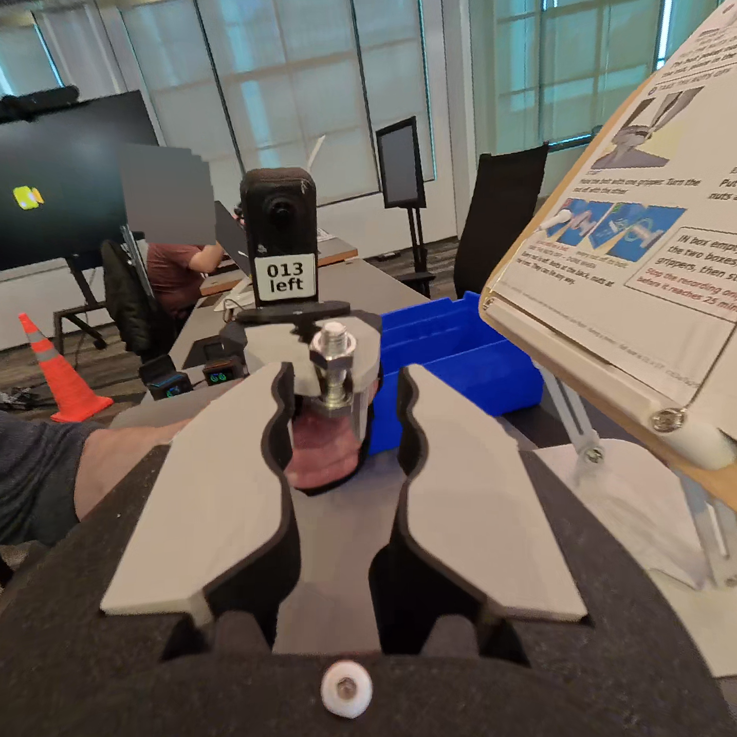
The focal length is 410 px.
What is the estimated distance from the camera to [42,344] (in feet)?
8.10

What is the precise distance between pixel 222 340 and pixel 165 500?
154 millimetres

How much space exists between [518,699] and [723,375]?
194 mm

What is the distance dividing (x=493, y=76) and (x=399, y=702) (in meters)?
5.84

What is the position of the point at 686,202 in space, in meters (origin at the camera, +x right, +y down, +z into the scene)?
(0.180, -0.092, 0.259)

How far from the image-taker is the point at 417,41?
4.66 metres

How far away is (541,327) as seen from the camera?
0.29 metres

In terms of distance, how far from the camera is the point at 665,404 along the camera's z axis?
0.18 m

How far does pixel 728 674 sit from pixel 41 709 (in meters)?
0.34

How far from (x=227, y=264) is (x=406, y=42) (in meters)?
3.82

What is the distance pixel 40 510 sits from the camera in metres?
0.38

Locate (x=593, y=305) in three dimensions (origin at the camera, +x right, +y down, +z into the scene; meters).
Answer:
(0.138, -0.037, 0.272)

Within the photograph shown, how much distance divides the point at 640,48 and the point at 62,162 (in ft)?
19.17

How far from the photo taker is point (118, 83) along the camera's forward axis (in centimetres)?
402.9

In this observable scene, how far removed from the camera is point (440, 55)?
186.67 inches

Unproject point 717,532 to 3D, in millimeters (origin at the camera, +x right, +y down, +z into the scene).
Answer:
(203, 98, 249)

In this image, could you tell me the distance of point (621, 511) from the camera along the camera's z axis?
1.117 ft

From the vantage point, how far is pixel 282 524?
0.231ft
